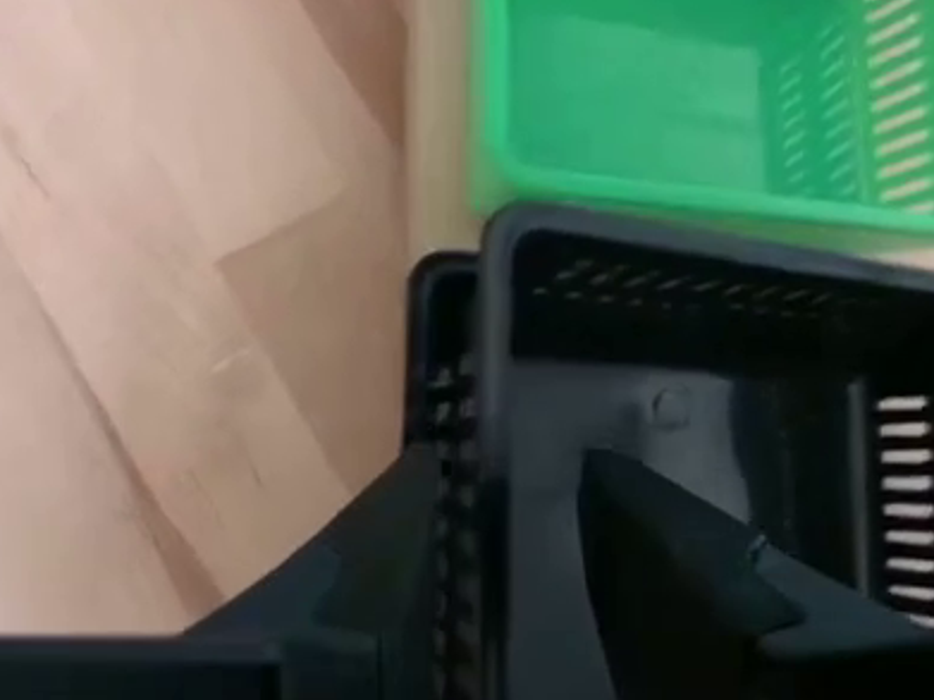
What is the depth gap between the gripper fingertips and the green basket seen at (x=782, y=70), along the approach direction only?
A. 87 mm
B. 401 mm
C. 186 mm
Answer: C
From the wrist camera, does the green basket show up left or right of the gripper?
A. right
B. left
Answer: A
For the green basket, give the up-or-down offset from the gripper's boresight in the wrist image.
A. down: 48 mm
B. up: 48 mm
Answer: B
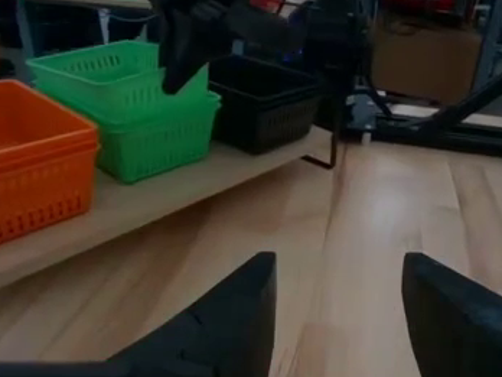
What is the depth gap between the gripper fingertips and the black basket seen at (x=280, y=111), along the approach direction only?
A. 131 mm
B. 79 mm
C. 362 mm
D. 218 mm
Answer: C
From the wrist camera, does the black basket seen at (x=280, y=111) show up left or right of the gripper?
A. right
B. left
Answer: B
